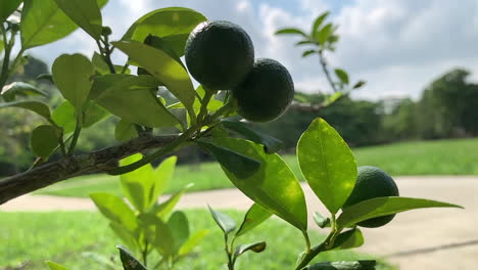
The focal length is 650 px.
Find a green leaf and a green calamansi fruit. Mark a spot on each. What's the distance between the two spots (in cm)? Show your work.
Green leaf: at (384, 209), depth ≈ 30.3 cm
Green calamansi fruit: at (219, 54), depth ≈ 28.3 cm
Gap across the image ≈ 10.3 cm
Depth gap = 30.3 - 28.3 = 2.0 cm
Distance = √(gap across the image² + depth gap²) = √(10.3² + 2.0²) = 10.5 cm
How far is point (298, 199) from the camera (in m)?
0.317
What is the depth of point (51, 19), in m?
0.391
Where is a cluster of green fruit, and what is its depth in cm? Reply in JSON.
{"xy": [238, 71], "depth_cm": 28.5}
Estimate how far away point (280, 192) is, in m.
0.314
